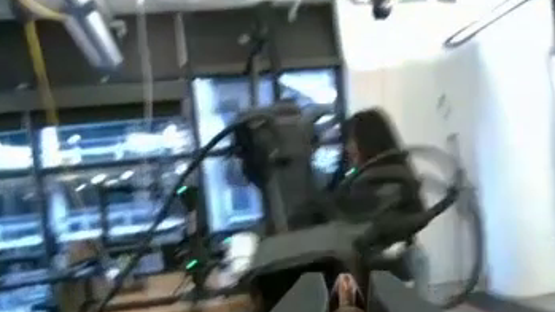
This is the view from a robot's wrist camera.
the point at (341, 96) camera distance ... 473 centimetres
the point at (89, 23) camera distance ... 359 centimetres
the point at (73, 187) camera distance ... 425 centimetres
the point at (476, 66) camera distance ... 456 centimetres
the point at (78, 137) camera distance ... 435 centimetres
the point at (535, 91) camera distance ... 438 centimetres
